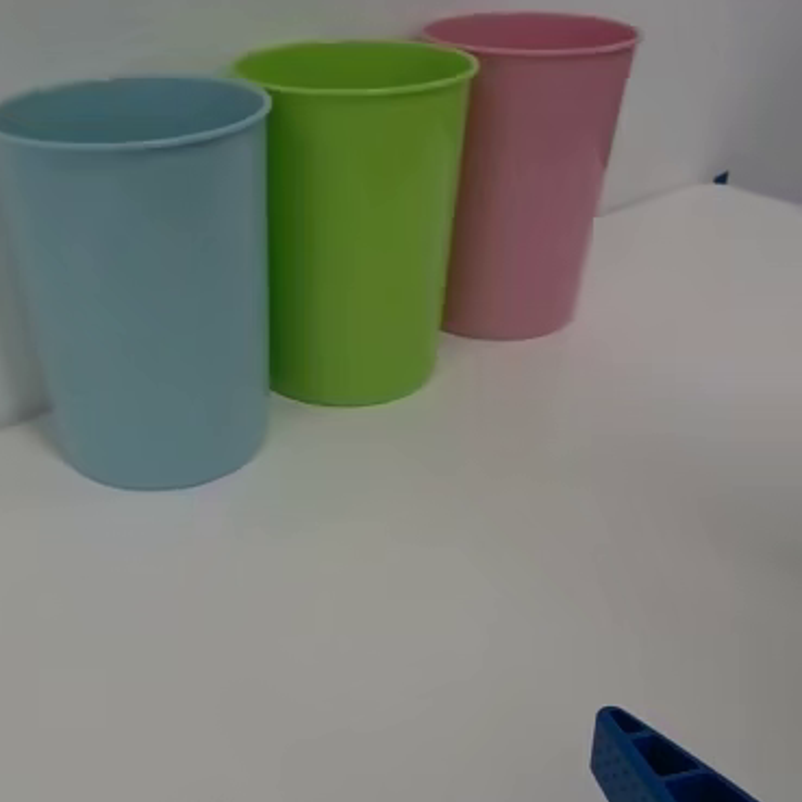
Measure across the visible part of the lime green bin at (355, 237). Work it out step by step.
True size ≈ 26.7 cm
Opposite edges: (355, 42), (355, 405)
Size in the image = 405 - 42 = 363 px
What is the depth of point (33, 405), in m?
0.646
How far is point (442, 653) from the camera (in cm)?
43.7
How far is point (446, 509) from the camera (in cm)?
53.7
